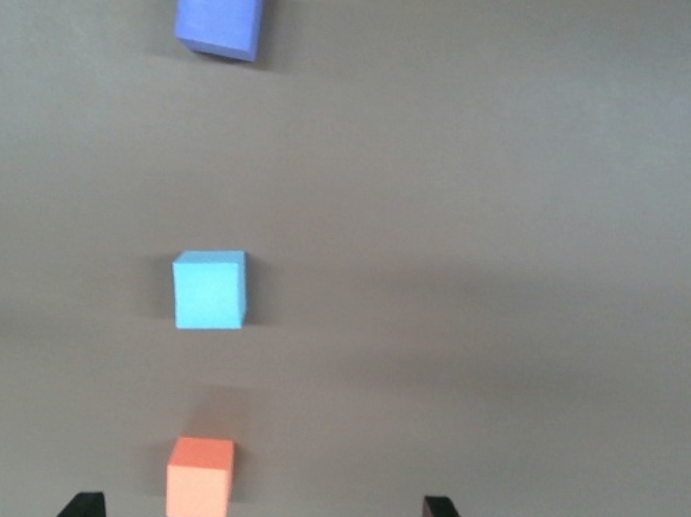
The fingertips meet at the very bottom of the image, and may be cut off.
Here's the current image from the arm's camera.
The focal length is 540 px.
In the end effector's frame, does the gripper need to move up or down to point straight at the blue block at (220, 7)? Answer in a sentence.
In the end effector's frame, pointing straight at the blue block at (220, 7) requires the gripper to move up.
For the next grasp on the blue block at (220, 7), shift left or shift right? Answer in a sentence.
Measured against the claw, the blue block at (220, 7) lies left.
